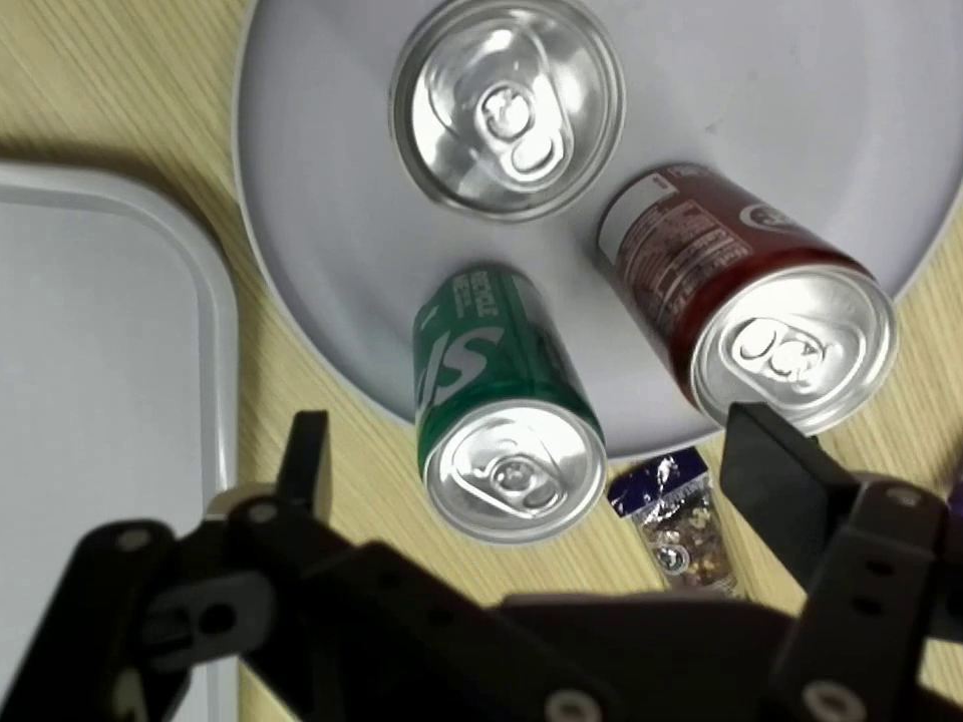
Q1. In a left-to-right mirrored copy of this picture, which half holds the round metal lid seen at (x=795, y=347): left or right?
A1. left

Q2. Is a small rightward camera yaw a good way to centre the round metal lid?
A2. yes

